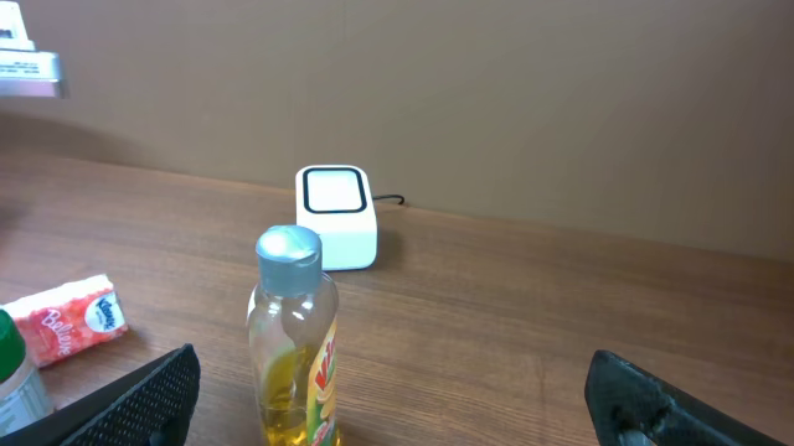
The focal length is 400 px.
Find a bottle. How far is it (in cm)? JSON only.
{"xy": [293, 315], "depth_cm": 19.4}
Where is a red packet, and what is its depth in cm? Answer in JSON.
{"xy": [67, 317], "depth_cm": 30.8}
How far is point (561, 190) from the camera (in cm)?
58.5
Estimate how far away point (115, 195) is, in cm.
61.3
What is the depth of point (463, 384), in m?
0.325
